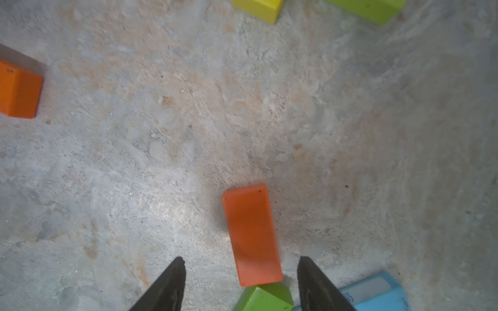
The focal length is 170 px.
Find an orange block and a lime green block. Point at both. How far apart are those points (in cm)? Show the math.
Orange block: at (246, 202), depth ≈ 11.1 cm
Lime green block: at (268, 297), depth ≈ 11.9 cm
Gap across the image ≈ 6.4 cm
Depth gap = 11.9 − 11.1 = 0.8 cm
Straight-line distance = √(gap across the image² + depth gap²) = √(6.4² + 0.8²) = 6.4 cm
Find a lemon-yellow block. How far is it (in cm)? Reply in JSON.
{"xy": [268, 10], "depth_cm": 10.1}
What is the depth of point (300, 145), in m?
0.121
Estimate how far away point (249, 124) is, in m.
0.121
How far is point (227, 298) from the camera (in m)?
0.137
